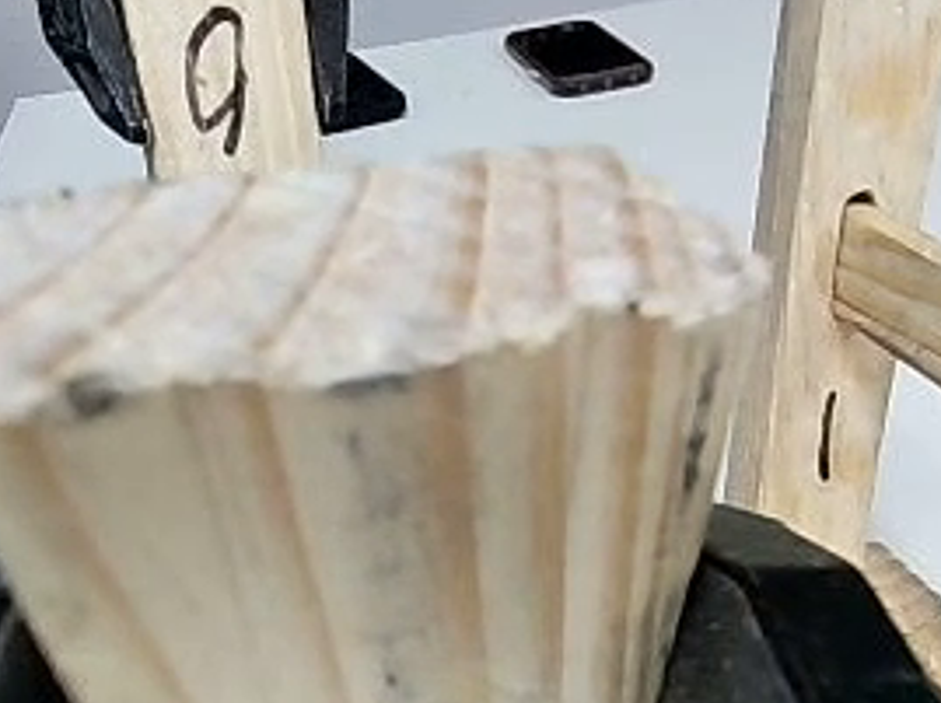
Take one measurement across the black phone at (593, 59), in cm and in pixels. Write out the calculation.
True size ≈ 9.4 cm
Endpoints: (512, 59), (645, 59)
Size in the image = 645 - 512 = 133 px
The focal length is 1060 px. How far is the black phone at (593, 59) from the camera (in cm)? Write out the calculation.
Distance = focal length * true size / size in the image = 1060 * 9.4 / 133 = 74.9 cm
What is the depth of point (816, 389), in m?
0.24
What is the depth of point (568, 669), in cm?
7.6
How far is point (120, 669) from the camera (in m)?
0.07
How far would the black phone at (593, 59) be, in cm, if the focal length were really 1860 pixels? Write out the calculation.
Distance = focal length * true size / size in the image = 1860 * 9.4 / 133 = 131.5 cm
